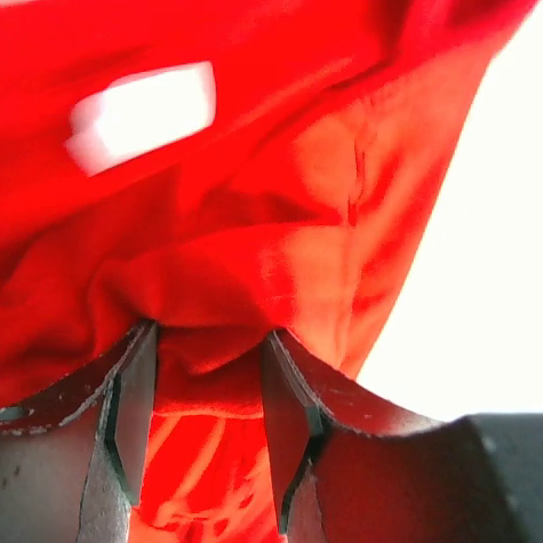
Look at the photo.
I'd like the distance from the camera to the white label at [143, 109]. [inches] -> 5.3
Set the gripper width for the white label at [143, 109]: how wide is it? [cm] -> 2.2
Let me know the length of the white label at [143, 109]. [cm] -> 4.9
